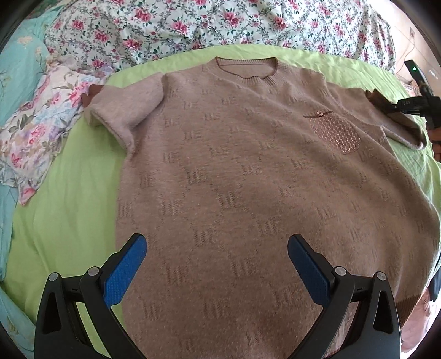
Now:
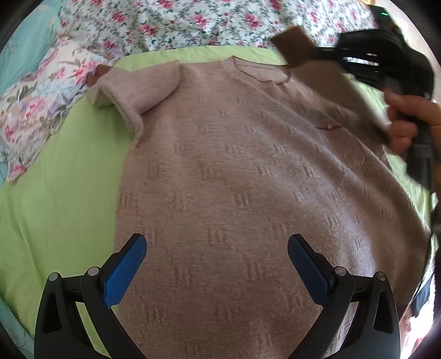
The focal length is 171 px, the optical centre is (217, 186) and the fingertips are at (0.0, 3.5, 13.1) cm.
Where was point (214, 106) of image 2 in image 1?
[199, 111]
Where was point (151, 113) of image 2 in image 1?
[141, 126]
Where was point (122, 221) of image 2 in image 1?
[121, 229]
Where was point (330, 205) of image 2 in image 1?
[322, 196]
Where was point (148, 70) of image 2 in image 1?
[133, 86]
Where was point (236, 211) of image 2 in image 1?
[221, 211]
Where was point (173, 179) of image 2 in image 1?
[163, 187]
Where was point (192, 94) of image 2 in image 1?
[178, 102]
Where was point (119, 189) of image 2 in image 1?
[117, 200]
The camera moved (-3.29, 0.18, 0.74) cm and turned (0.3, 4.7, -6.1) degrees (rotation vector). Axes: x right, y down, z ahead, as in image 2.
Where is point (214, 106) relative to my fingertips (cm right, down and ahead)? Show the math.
Match in image 1: (199, 111)
Lens distortion: small
Without the rotation = (199, 111) rotated by (-0.3, -4.7, 6.1) degrees = (193, 109)
Shift in x = 193 - 214 = -21 px
Pixels from centre = 193 - 217 = -24 px
Depth = (focal length · move right - pixels from centre · move ahead) / shift = (171 · (-3.29) - (-24) · 0.74) / (-21) = (-562.59 - (-17.76)) / (-21) = -544.83 / (-21) = 25.9 cm
Right of the camera ≈ -0.6 cm
Down from the camera ≈ -13.0 cm
From the fingertips = (right, down, depth) - fingertips = (-0.6, -13.0, 25.9) - (0.0, 3.5, 13.1) = (-0.6, -16.5, 12.8) cm
Would closing now pinch that exact spot? no
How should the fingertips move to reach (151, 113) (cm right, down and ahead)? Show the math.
Match in image 1: (141, 126)
Lens distortion: noticeable, but triangulation still works here
Without the rotation = (141, 126) rotated by (-0.3, -4.7, 6.1) degrees = (131, 116)
Shift in x = 131 - 151 = -20 px
Pixels from centre = 131 - 217 = -86 px
Depth = (focal length · move right - pixels from centre · move ahead) / shift = (171 · (-3.29) - (-86) · 0.74) / (-20) = (-562.59 - (-63.64)) / (-20) = -498.95 / (-20) = 24.9 cm
Right of the camera ≈ -10.9 cm
Down from the camera ≈ -12.0 cm
From the fingertips = (right, down, depth) - fingertips = (-10.9, -12.0, 24.9) - (0.0, 3.5, 13.1) = (-10.9, -15.5, 11.8) cm
Would closing now pinch that exact spot? no
